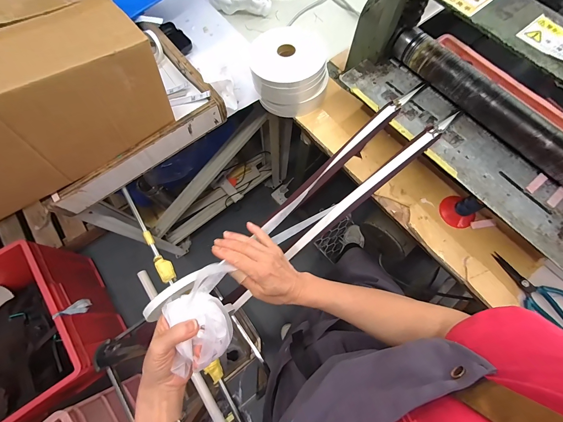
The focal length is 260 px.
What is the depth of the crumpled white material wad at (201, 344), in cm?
29.9
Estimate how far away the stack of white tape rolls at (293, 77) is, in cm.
58.8
